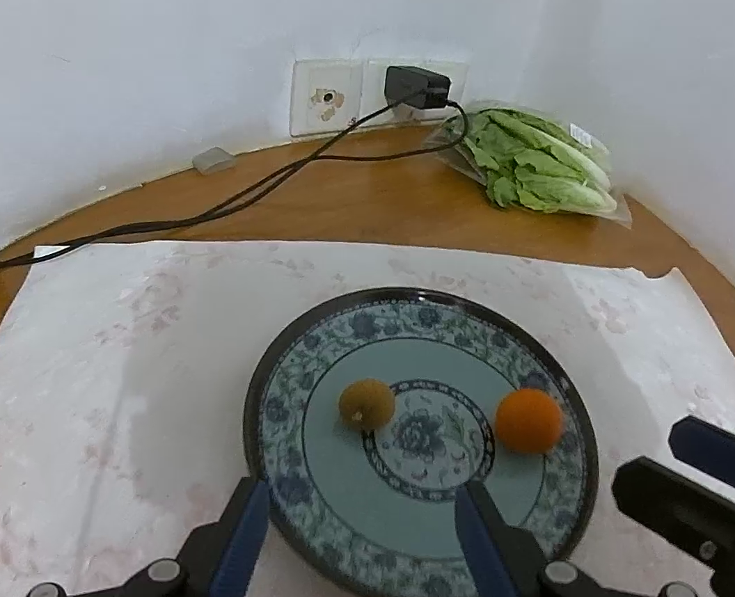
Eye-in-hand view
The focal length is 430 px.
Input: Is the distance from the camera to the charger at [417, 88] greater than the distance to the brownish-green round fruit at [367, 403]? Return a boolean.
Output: true
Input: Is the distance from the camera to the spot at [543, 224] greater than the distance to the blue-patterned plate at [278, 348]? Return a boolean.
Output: true
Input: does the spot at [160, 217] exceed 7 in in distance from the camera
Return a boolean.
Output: true
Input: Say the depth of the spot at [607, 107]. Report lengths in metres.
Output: 0.529 m
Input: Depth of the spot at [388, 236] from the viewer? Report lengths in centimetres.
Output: 33.6 cm
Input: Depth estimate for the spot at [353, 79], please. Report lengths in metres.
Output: 0.440 m
